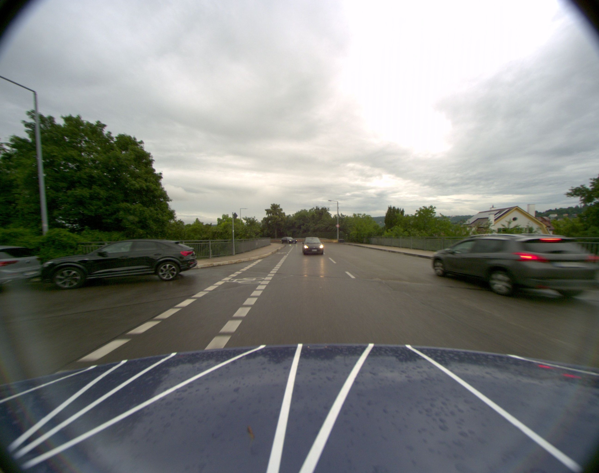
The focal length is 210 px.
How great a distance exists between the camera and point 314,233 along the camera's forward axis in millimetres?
54160

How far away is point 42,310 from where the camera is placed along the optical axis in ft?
16.9

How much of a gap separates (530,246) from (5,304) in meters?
13.3

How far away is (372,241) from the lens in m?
32.4

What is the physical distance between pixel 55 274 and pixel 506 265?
42.0 ft

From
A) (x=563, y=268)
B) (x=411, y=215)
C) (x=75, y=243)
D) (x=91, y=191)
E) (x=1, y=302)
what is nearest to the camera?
(x=563, y=268)

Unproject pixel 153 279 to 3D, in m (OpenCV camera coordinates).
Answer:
(-6.18, 1.71, 8.83)

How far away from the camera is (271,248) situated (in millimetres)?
25806

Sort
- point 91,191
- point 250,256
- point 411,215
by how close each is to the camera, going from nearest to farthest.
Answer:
point 91,191 < point 250,256 < point 411,215

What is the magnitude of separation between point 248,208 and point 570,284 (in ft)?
161

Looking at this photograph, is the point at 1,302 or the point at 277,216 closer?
the point at 1,302

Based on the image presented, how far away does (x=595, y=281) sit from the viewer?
3.67 m

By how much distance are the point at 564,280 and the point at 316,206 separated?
53.8m

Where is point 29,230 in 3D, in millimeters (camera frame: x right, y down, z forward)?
(-13622, -404, 10570)

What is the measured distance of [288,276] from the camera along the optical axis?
8761 millimetres

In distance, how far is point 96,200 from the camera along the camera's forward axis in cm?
1135

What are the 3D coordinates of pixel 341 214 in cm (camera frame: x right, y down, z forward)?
(912, -556, 4731)

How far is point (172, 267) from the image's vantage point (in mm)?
7729

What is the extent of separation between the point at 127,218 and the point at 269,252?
10.6 metres

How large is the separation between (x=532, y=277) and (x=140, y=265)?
429 inches

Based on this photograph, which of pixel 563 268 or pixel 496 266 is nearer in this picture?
pixel 563 268

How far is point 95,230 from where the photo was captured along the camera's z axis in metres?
13.1

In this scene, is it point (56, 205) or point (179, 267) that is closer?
point (179, 267)
